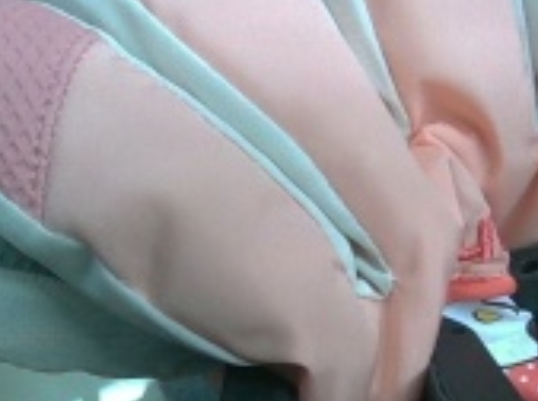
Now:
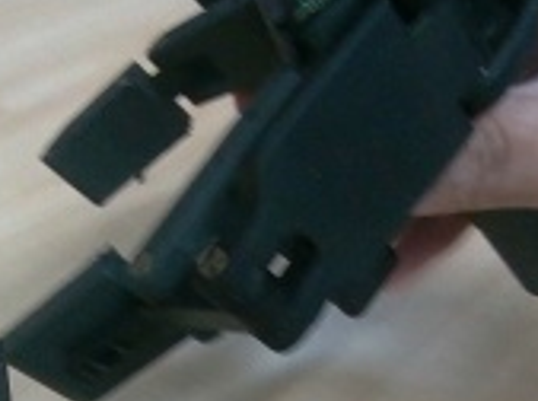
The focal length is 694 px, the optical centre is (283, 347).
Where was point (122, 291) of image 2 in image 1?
moved
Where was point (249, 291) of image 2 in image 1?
moved
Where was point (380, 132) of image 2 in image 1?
out of view
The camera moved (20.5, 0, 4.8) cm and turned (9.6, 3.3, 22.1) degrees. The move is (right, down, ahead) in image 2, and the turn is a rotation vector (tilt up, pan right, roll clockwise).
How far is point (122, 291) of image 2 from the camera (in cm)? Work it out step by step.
Same point in image 1: it moved, so can't triangulate
Estimated depth ≈ 13.6 cm
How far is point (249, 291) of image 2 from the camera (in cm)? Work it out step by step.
Same point in image 1: it moved, so can't triangulate
Estimated depth ≈ 11.8 cm
